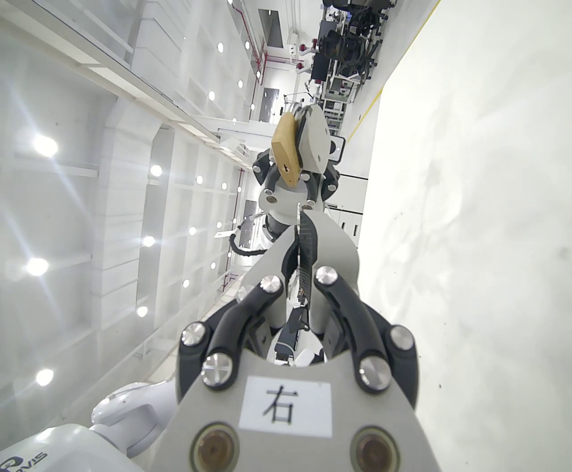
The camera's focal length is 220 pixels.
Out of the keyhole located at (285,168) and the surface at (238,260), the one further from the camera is the surface at (238,260).
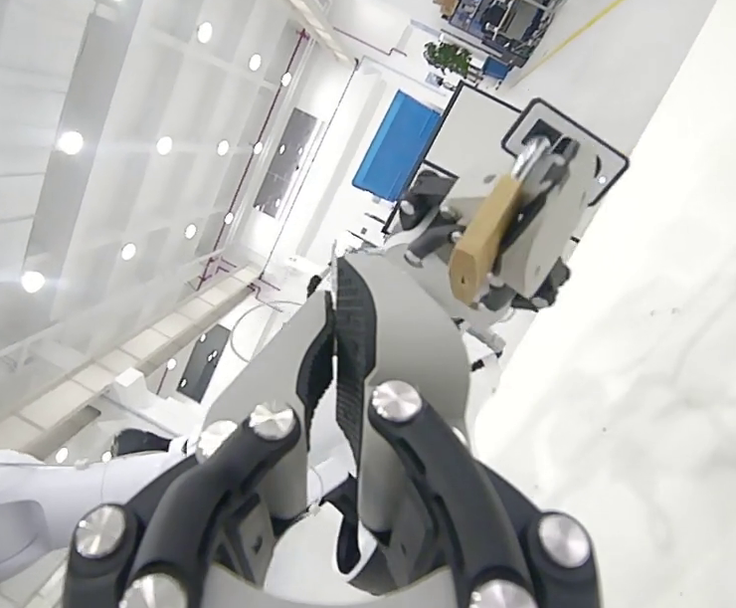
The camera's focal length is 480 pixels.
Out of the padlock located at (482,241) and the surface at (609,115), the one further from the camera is the surface at (609,115).
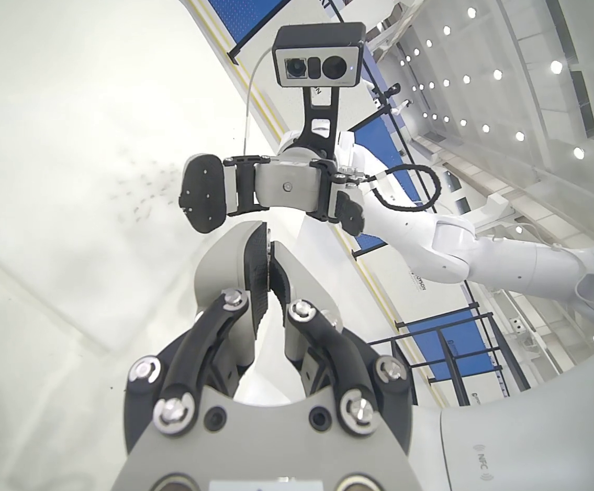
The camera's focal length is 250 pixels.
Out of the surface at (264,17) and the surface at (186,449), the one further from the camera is the surface at (264,17).
